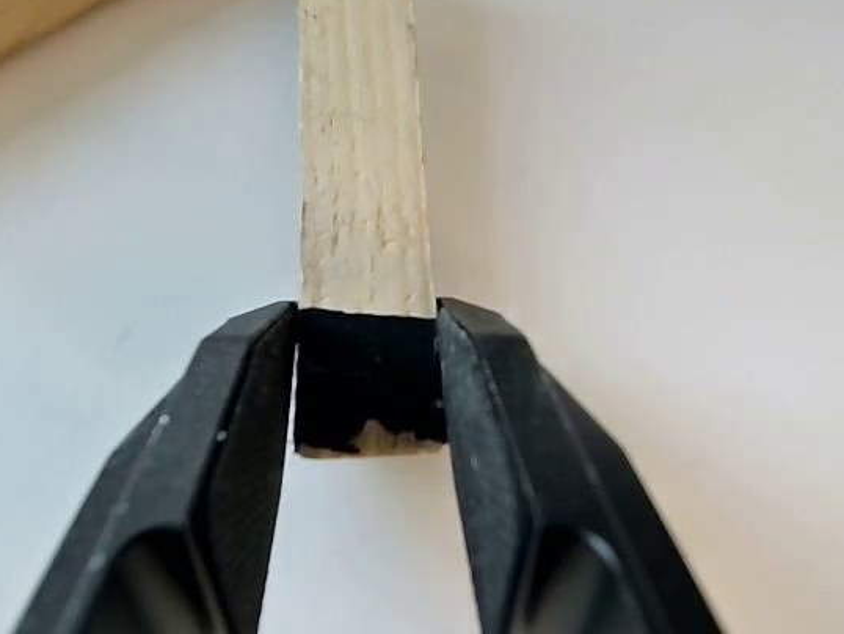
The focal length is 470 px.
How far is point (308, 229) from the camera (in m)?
0.101
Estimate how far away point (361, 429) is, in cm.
9.2
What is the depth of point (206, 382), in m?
0.068
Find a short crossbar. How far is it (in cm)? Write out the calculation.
Position in the image: (363, 148)
Edge pixels: (303, 168), (424, 168)
Size in the image = 424 − 303 = 121 px
Physical size ≈ 2.7 cm
Distance = focal length × physical size ÷ size in the image = 470 × 2.7 ÷ 121 = 10.5 cm
